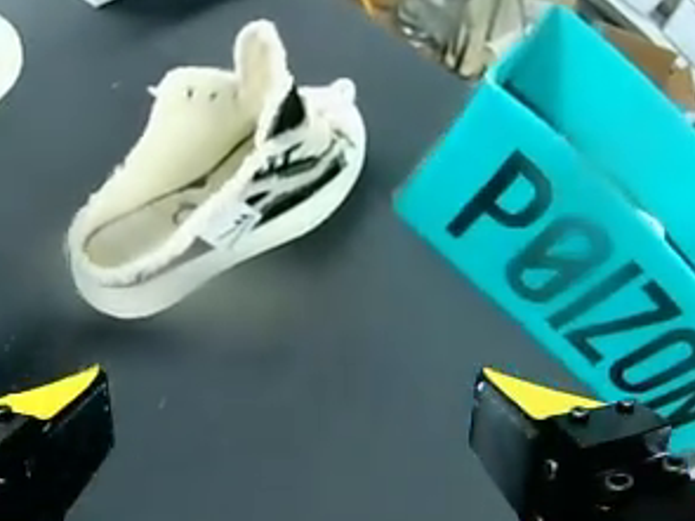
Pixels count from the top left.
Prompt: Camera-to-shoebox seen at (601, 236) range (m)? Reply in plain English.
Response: The depth is 0.325 metres.

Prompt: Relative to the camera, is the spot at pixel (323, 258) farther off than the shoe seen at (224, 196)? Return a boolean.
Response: true

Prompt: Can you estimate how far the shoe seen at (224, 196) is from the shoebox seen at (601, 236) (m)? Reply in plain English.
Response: I'd say 0.259 metres.

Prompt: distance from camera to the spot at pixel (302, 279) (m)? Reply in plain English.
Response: 0.363 metres from the camera.

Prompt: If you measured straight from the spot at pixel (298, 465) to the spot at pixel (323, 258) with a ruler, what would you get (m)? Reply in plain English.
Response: Roughly 0.157 metres.

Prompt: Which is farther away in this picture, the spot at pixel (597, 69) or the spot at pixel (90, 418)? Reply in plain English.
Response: The spot at pixel (597, 69) is the farther one.

